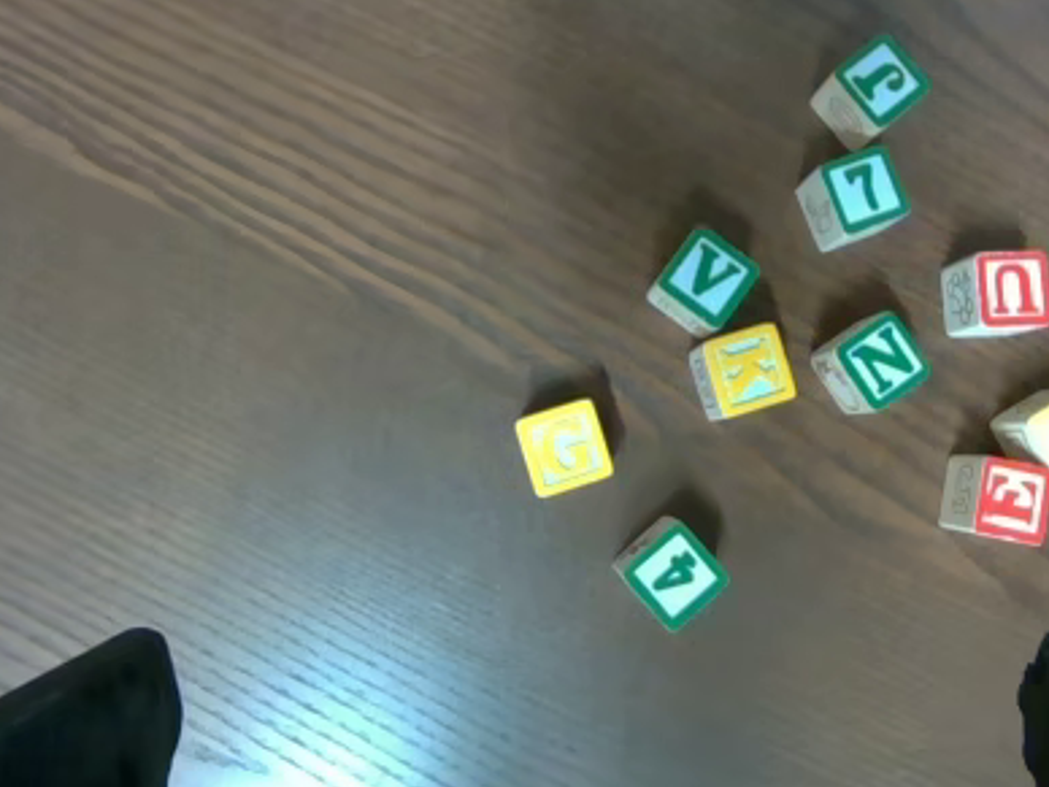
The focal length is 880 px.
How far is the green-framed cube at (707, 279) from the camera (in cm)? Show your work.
True size ≈ 3.4 cm
Edge pixels: (678, 320), (730, 248)
Apparent size = sqrt((730 - 678)^2 + (320 - 248)^2) = 89 px
Distance from the camera = focal length * true size / apparent size = 880 * 3.4 / 89 = 33.6 cm
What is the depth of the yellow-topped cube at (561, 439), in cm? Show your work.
True size ≈ 3.1 cm
Edge pixels: (551, 408), (577, 488)
Apparent size = sqrt((577 - 551)^2 + (488 - 408)^2) = 84 px
Distance from the camera = focal length * true size / apparent size = 880 * 3.1 / 84 = 32.5 cm
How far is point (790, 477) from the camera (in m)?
0.363
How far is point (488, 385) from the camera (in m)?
0.356
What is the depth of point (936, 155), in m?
0.380
